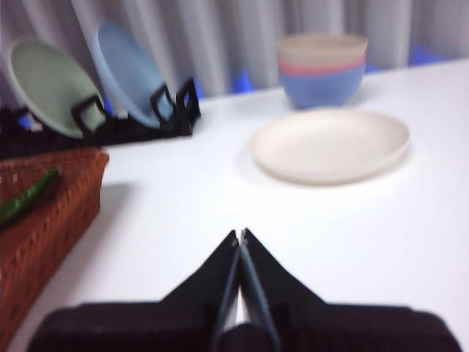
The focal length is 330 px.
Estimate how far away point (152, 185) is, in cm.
45.0
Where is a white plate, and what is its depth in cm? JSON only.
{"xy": [330, 143], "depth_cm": 46.4}
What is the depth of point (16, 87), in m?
0.52
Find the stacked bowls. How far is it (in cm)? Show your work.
Pixel: (322, 70)
Edges: (278, 71), (364, 71)
Apparent size = 364 - 278 = 86 px
Real size ≈ 14.1 cm
Distance from the camera = focal length · real size / apparent size = 330 · 14.1 / 86 = 54.1 cm
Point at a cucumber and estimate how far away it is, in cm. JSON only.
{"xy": [28, 196], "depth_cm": 39.0}
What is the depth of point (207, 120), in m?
0.65
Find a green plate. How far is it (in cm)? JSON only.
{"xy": [45, 86], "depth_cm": 59.2}
